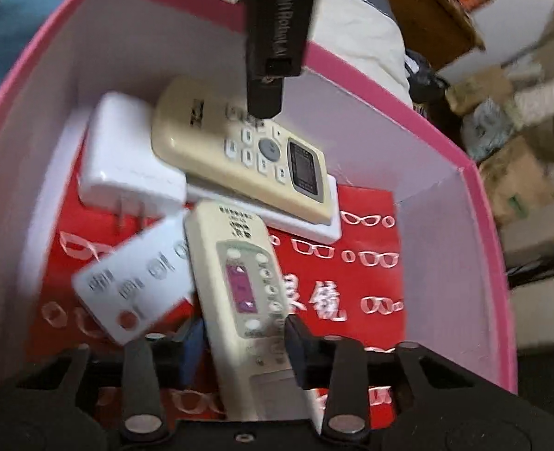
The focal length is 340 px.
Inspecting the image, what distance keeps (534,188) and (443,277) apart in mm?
1229

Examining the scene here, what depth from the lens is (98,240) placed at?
0.16 metres

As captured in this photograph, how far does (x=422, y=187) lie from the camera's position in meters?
0.30

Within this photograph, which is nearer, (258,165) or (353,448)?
(353,448)

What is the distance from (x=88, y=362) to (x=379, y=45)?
1.959ft

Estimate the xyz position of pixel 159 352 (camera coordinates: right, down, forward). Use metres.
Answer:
(-0.034, 0.037, 0.092)

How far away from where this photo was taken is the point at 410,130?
9.35 inches

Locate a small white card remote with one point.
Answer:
(135,284)

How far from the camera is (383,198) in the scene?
305mm

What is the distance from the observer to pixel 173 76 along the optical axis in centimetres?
18.2

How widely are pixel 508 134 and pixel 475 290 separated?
130.5 cm

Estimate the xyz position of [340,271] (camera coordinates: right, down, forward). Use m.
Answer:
(0.048, 0.034, 0.255)

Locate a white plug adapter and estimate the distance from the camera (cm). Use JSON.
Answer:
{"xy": [130, 156], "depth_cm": 16.3}

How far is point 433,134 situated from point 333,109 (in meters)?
0.09

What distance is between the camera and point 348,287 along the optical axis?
0.25m

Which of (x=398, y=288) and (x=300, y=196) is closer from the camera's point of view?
(x=300, y=196)

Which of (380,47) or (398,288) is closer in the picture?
(398,288)

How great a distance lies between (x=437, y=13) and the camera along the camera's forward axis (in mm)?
815

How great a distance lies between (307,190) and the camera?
230 millimetres
